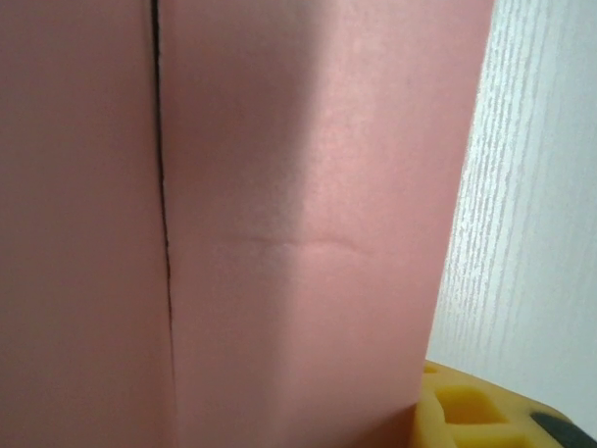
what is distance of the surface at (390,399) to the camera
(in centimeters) 6.2 cm.
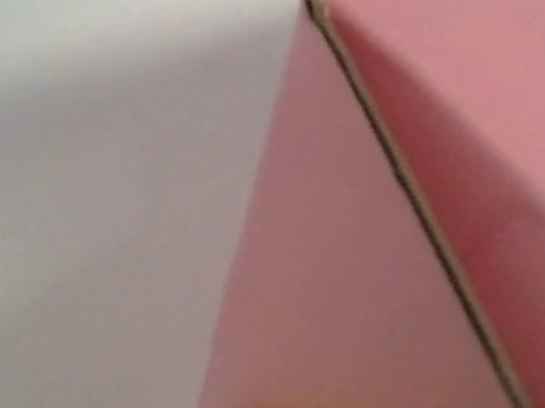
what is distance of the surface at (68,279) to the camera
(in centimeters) 14.2 cm.
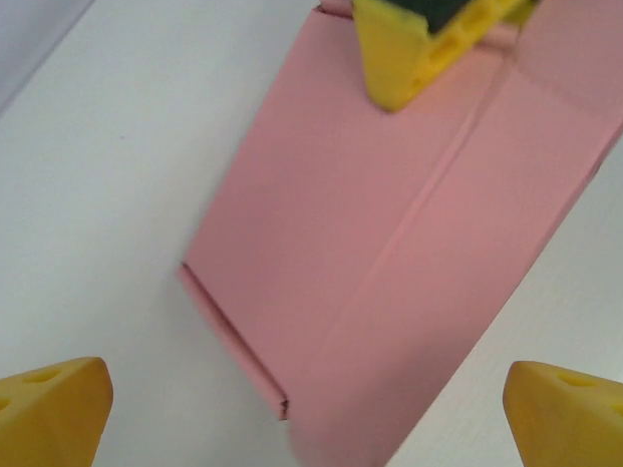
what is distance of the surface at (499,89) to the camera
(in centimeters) 13.2 cm.
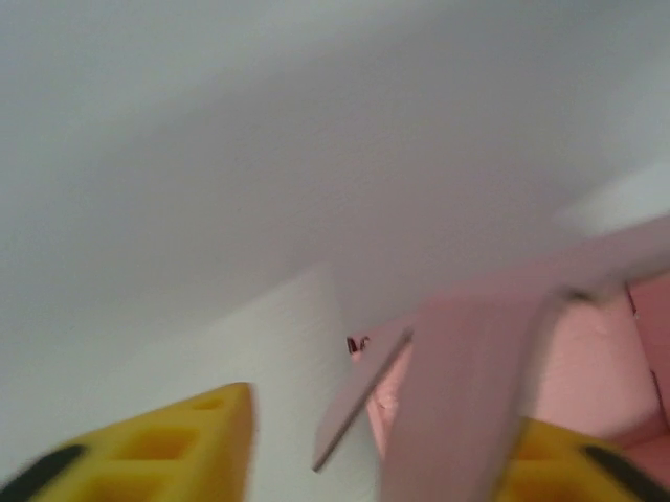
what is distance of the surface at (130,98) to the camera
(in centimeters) 23.1 cm.
